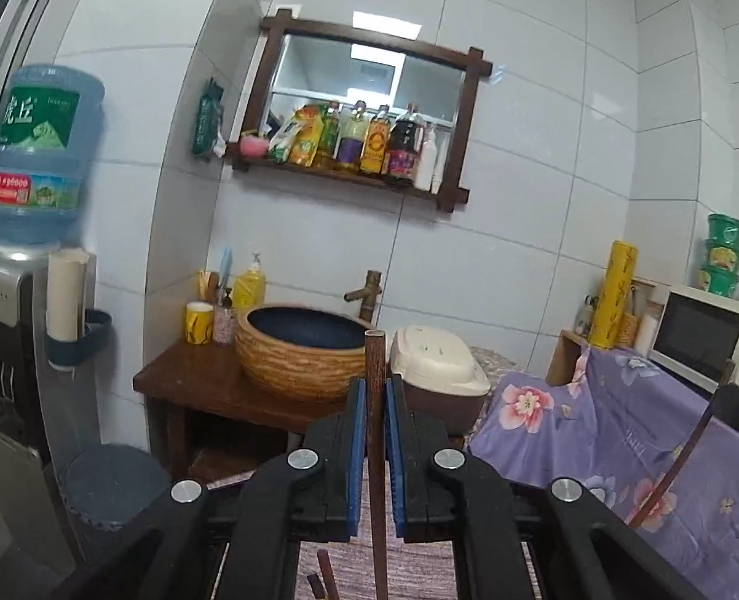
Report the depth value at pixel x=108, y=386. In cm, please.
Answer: 81.3 cm
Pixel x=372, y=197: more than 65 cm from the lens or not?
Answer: yep
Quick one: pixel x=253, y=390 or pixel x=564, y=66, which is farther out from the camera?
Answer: pixel x=564, y=66
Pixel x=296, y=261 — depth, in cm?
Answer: 118.2 cm
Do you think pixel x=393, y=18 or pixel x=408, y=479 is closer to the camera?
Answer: pixel x=408, y=479
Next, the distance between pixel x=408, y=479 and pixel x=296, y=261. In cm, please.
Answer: 114.4 cm
